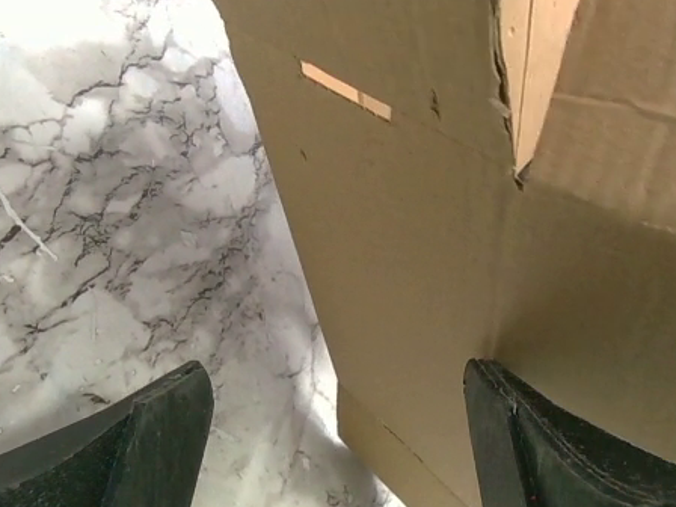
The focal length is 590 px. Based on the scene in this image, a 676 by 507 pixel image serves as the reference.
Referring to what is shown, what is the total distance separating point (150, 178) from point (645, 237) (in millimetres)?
206

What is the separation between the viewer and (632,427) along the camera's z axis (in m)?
0.126

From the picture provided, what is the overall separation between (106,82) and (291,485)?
0.637ft

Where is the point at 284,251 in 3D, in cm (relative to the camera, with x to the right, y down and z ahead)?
(-3.0, -0.1, 33.8)

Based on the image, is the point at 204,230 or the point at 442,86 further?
the point at 204,230

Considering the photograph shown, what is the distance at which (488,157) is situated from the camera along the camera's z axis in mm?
111

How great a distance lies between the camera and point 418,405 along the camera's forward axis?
205mm

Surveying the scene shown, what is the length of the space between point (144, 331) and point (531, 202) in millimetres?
162

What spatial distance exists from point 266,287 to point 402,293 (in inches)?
6.07

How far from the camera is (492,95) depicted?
0.333 ft

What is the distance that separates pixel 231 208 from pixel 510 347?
0.194 m

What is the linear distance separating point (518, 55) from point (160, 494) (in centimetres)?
10.0

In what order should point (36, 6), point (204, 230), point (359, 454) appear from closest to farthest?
point (36, 6)
point (204, 230)
point (359, 454)

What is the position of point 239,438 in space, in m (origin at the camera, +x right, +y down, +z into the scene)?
(-0.042, 0.079, 0.251)

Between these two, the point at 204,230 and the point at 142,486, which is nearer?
the point at 142,486

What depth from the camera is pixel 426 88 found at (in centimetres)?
11.2

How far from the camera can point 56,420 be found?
0.180m

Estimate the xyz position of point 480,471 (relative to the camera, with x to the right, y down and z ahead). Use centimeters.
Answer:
(3.2, 4.9, 12.9)

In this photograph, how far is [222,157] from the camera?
0.312m

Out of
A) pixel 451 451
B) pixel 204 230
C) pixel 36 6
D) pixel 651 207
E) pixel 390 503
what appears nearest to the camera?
pixel 651 207

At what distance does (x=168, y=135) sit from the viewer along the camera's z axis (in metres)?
0.277

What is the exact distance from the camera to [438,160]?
0.122 m

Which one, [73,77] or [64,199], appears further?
[73,77]
